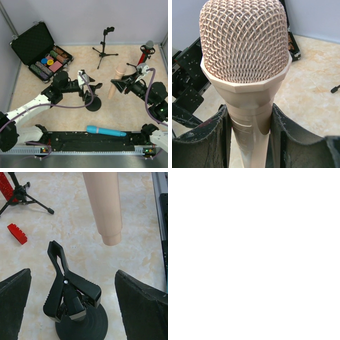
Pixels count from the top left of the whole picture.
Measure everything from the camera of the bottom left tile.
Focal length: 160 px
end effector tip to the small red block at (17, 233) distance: 0.331 metres
